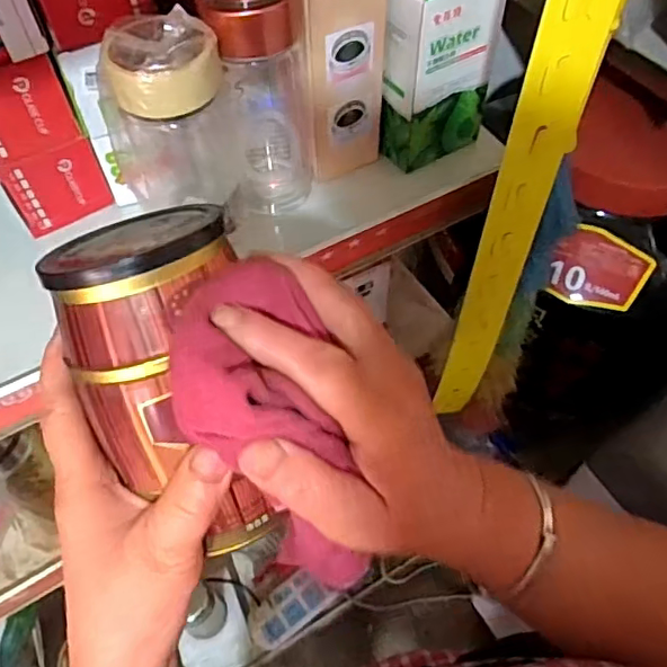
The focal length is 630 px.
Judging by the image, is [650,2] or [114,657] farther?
[650,2]

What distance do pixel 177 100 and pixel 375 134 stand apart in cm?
20.0

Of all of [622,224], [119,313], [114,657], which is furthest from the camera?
[622,224]

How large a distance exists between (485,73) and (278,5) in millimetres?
178

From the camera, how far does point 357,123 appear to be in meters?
0.478

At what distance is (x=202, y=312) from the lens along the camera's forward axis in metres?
0.219

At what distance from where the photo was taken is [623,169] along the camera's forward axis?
72.0 centimetres

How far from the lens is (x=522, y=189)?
42.4cm

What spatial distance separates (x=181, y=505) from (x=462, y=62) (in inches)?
14.62

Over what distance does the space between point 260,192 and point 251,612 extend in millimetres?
855

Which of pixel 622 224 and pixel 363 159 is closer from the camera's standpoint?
pixel 363 159

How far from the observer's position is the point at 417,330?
0.750 meters

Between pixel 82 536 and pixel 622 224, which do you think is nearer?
pixel 82 536

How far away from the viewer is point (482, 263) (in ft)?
1.587

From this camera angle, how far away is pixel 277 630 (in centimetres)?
112.0

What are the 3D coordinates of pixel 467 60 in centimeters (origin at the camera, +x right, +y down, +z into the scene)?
(9.9, -20.5, 45.1)

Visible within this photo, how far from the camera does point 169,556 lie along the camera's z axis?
0.804 feet

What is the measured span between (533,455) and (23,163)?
847mm

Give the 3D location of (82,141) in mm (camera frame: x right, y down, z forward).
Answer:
(-183, -143, 444)

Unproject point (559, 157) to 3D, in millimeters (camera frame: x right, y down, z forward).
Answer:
(148, -118, 406)

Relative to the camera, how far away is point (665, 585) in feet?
0.962

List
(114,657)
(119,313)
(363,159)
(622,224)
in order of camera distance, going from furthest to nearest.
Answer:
(622,224), (363,159), (114,657), (119,313)

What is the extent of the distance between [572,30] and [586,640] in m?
0.302
